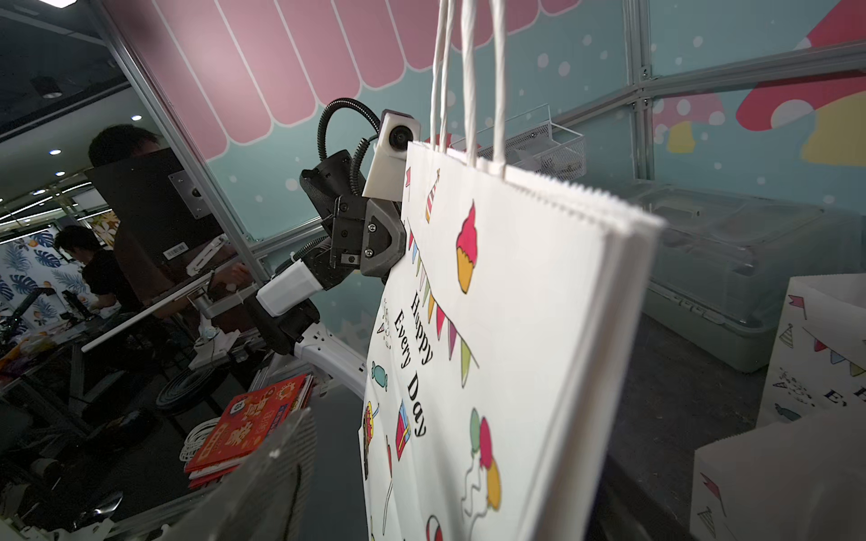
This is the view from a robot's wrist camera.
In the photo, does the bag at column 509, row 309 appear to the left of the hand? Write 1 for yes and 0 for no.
0
